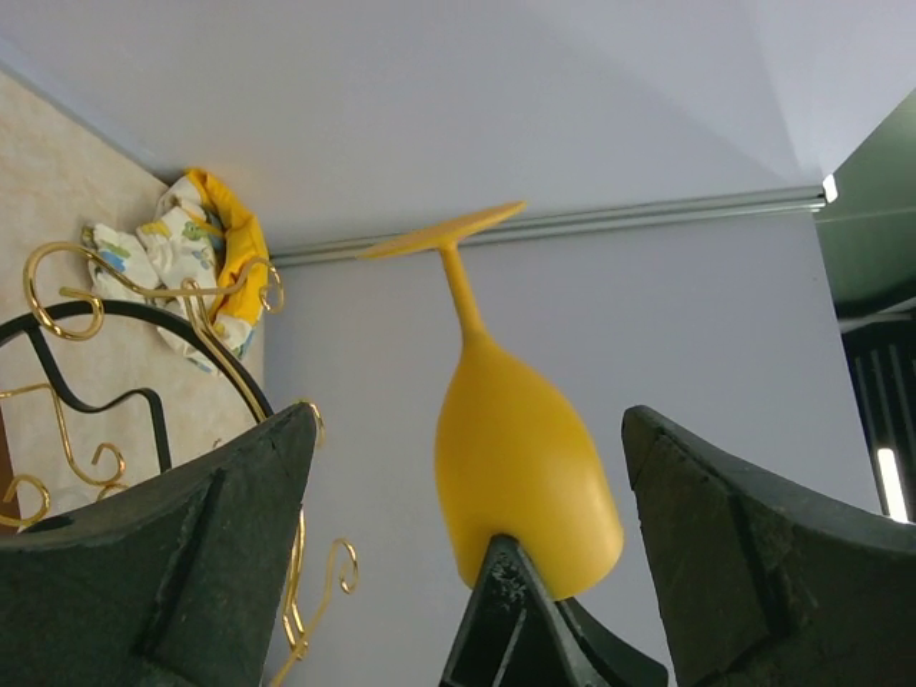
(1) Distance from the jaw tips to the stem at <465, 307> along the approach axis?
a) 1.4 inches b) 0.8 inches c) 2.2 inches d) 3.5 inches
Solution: d)
